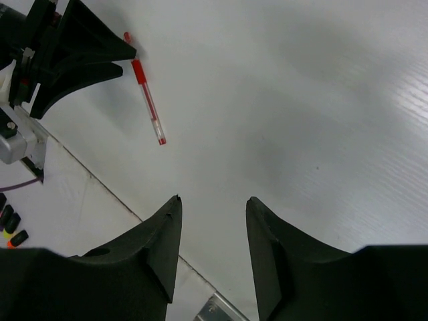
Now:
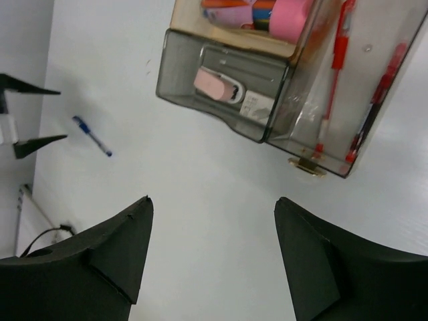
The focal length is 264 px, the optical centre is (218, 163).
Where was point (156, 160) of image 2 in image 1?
out of view
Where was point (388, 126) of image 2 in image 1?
out of view
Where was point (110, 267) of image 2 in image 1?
on the gripper
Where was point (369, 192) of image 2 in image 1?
out of view
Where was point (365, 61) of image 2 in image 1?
out of view
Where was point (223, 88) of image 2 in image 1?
out of view
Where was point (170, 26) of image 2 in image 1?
out of view
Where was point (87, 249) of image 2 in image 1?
on the gripper
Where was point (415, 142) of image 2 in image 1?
out of view
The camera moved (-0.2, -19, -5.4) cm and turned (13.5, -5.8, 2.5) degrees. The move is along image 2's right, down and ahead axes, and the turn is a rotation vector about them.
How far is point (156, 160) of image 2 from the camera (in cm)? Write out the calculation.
Same point in image 1: out of view, so can't triangulate
Depth ≈ 43.1 cm
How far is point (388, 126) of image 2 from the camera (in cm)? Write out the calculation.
Same point in image 1: out of view, so can't triangulate
Depth ≈ 24.6 cm
